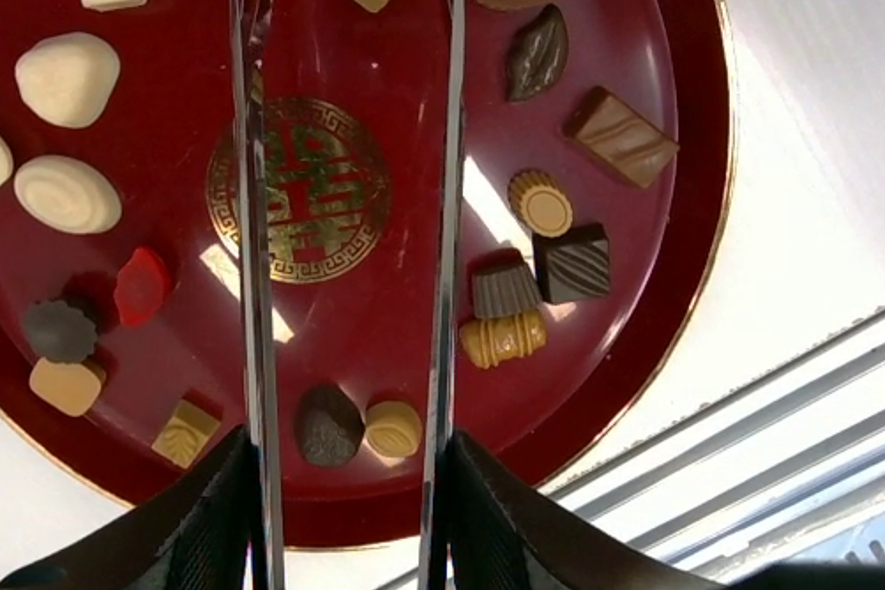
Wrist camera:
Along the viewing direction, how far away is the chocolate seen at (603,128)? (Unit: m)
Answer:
About 0.233 meters.
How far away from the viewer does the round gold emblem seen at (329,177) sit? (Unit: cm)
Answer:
Looks like 25.9 centimeters.
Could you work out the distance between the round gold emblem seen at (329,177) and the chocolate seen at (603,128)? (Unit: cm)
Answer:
approx 9.8 centimeters
